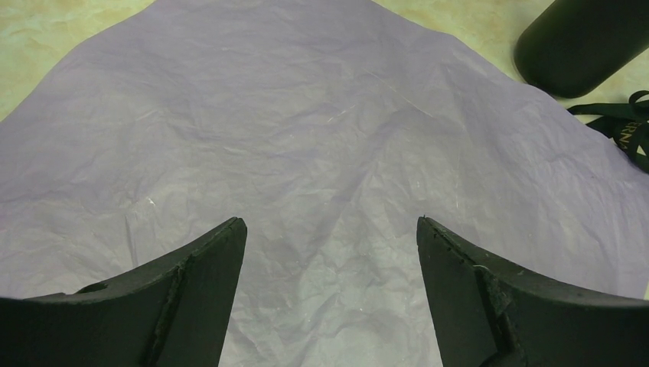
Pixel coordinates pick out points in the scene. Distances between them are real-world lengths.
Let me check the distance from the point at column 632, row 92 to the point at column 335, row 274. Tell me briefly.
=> Roughly 0.416m.
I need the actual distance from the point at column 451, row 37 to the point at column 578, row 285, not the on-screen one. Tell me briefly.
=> roughly 0.281m
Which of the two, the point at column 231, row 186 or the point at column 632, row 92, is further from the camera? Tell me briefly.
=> I'd go with the point at column 632, row 92.
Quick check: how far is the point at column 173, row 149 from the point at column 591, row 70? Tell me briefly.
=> The distance is about 0.399m.
